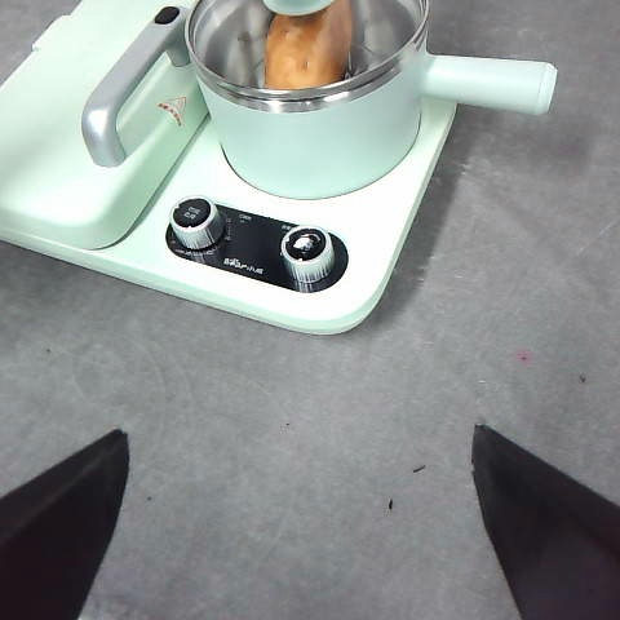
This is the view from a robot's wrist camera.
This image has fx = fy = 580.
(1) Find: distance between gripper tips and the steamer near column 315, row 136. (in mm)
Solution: about 277 millimeters
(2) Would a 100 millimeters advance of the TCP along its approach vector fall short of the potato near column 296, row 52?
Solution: yep
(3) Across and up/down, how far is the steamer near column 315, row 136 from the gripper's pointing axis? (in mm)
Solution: right: 10 millimeters / up: 41 millimeters
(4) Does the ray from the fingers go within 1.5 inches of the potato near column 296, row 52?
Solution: nope
